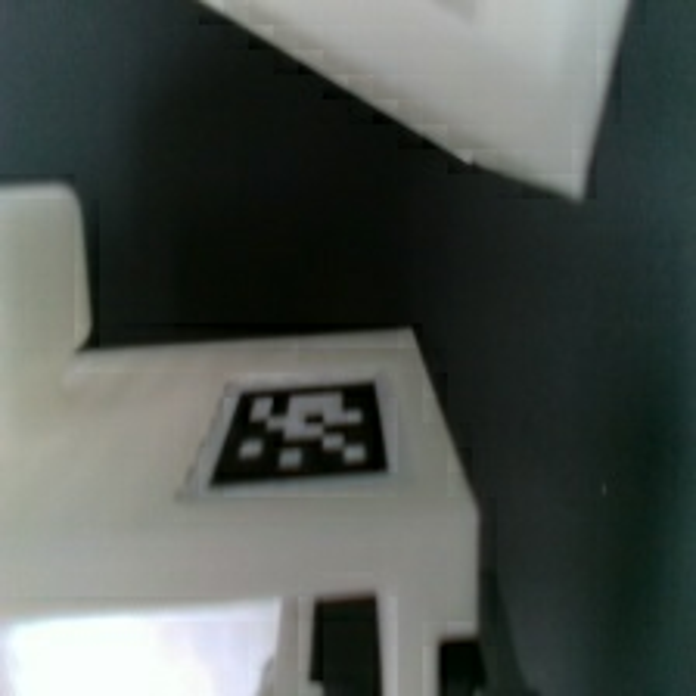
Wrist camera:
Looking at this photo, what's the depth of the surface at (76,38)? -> ~8.1 centimeters.
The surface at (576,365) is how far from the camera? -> ~8.9 centimeters.
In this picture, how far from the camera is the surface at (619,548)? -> ~9.4 centimeters.
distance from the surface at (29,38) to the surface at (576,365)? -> ~9.9 centimeters.
